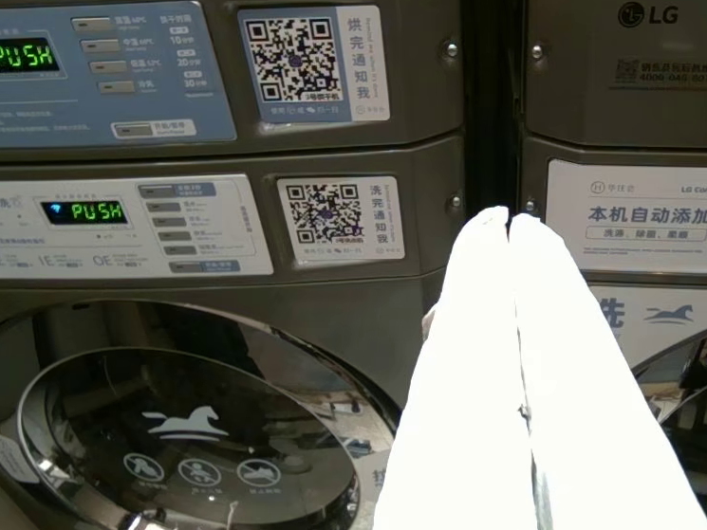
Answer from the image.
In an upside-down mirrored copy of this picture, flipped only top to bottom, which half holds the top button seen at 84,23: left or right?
left
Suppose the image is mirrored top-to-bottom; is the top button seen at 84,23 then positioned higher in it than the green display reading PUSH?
no
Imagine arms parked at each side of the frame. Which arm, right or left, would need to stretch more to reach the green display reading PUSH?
right
